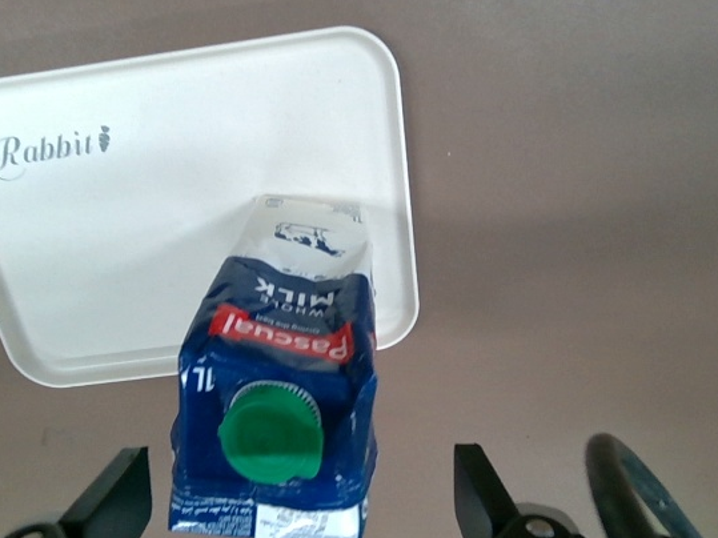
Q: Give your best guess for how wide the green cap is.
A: 3.3 cm
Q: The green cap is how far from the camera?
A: Roughly 16.6 cm from the viewpoint.
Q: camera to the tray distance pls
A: 34.5 cm from the camera.
